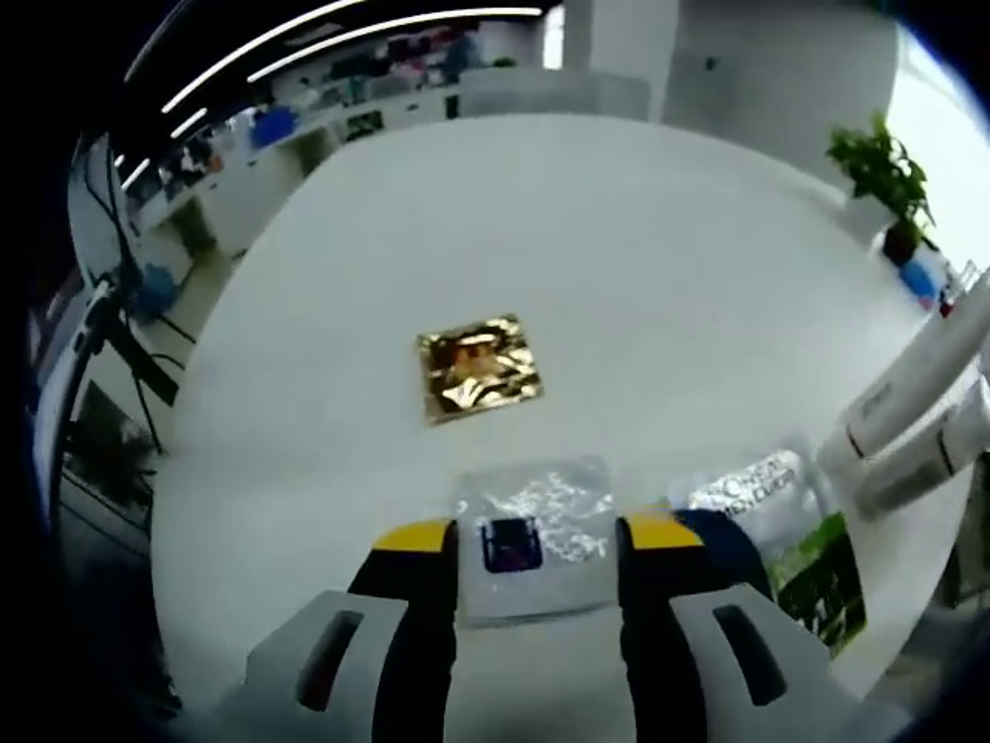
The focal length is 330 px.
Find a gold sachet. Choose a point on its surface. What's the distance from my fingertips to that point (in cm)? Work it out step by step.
Where the fingertips would meet: at (519, 507), depth ~ 12.4 cm
Gold sachet: at (478, 367), depth ~ 18.3 cm
Forward = object depth - fingertip depth = 18.3 - 12.4 = 5.9 cm
Right of the fingertips ~ -2.4 cm
Down from the fingertips ~ -5.8 cm
Distance = sqrt(forward**2 + right**2 + down**2) = sqrt(5.9**2 + (-2.4)**2 + (-5.8)**2) = 8.6 cm
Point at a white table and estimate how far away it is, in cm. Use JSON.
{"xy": [619, 263], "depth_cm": 24.1}
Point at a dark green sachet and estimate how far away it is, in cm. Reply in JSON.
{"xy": [781, 542], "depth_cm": 11.7}
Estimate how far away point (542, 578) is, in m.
0.11
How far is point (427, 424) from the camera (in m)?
0.16
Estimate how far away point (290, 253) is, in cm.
27.3
